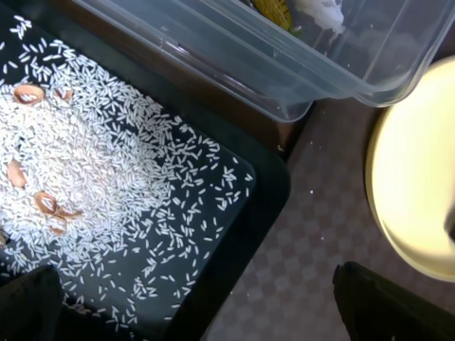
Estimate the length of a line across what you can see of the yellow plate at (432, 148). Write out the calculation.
True span ≈ 18.2 cm
Edge pixels: (431, 67), (431, 276)
Span in the image = 276 - 67 = 209 px
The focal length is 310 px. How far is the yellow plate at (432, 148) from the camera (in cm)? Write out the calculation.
Distance = focal length · true span / span in the image = 310 · 18.2 / 209 = 27.0 cm
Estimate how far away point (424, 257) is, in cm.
27.4
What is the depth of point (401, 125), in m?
0.26
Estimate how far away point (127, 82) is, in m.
0.22
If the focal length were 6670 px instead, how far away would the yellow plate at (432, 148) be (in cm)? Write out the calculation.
Distance = focal length · true span / span in the image = 6670 · 18.2 / 209 = 580.8 cm
